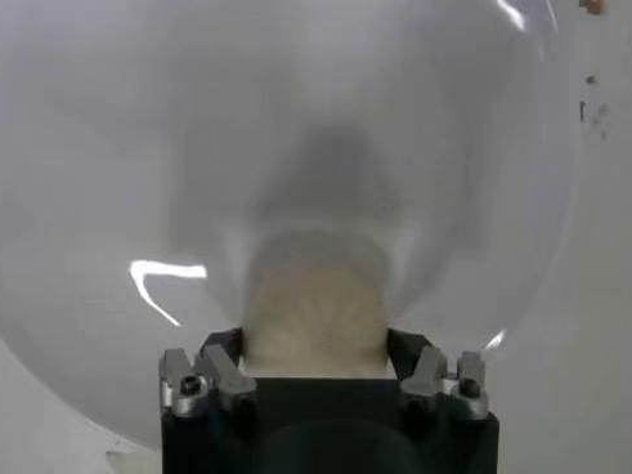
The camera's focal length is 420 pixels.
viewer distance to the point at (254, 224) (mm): 230
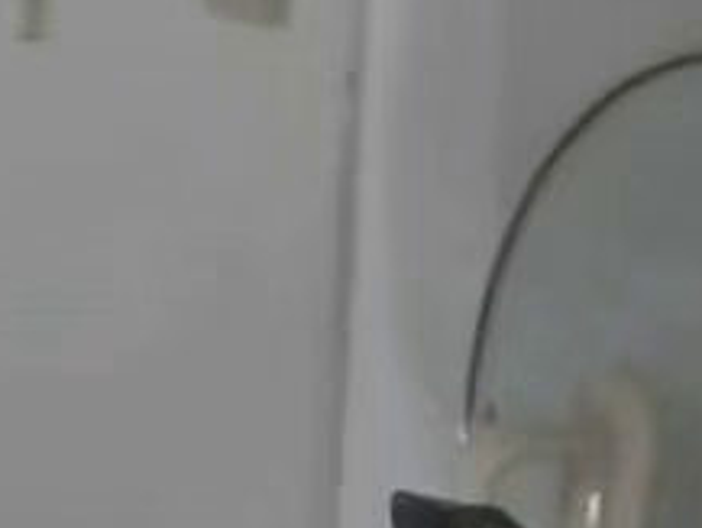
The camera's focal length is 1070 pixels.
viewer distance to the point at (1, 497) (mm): 589
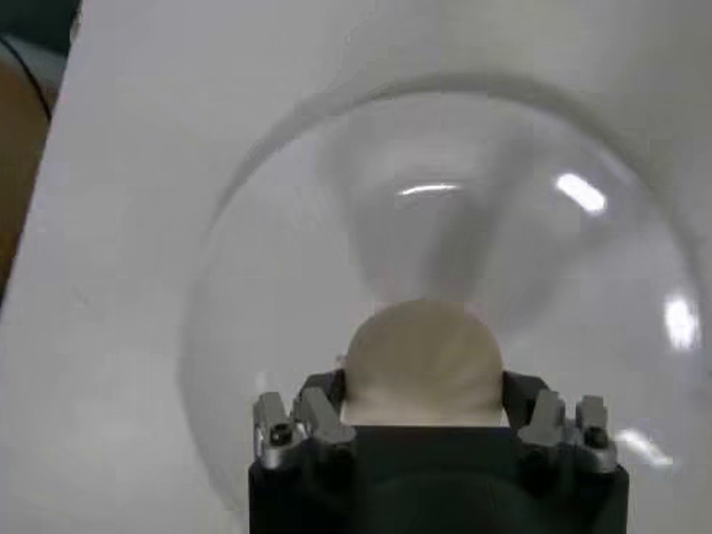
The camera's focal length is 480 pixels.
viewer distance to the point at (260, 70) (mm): 297
